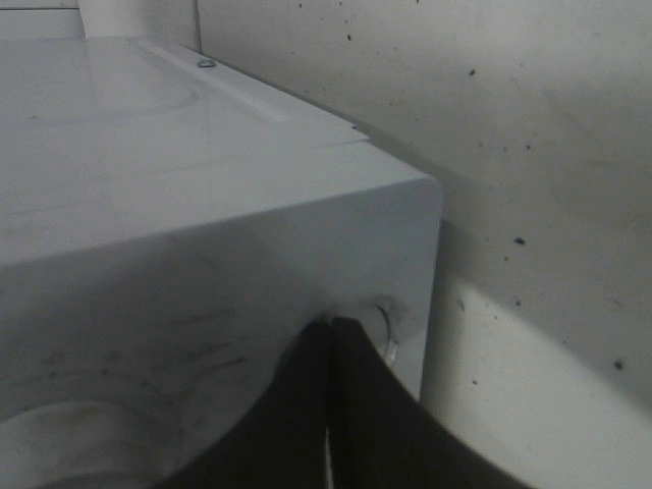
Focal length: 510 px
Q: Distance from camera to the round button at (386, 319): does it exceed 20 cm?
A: No.
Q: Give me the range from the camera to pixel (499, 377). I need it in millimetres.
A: 142 mm.
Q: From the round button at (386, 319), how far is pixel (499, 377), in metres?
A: 0.041 m.
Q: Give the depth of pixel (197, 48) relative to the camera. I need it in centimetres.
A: 32.3 cm.
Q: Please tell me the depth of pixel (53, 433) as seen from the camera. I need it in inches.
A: 3.3 in.
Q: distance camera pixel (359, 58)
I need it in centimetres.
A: 17.2 cm.
